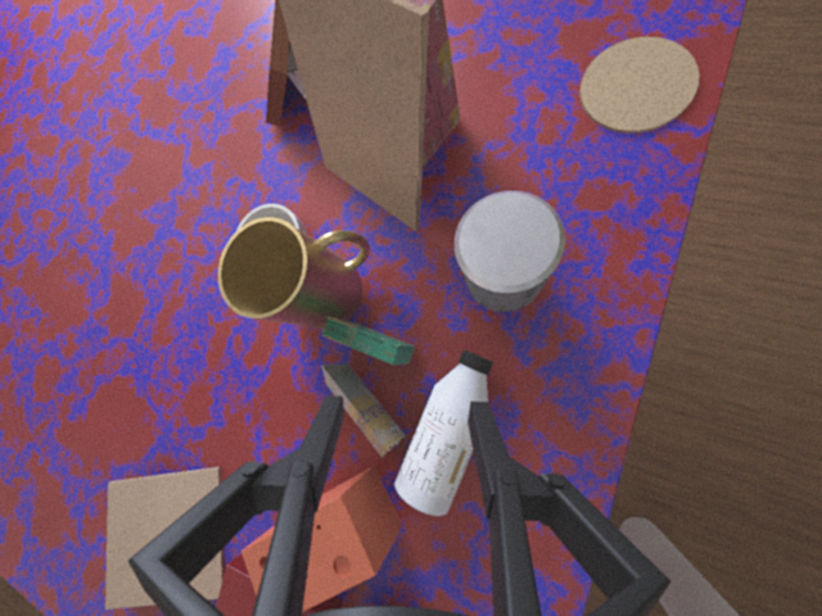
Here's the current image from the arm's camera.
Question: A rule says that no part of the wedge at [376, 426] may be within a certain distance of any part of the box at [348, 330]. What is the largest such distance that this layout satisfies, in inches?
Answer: 1.0 inches

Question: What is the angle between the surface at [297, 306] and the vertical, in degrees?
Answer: 1°

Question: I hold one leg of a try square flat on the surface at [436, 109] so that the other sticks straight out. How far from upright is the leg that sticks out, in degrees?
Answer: 90°

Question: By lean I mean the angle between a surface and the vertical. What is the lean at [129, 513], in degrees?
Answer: 82°

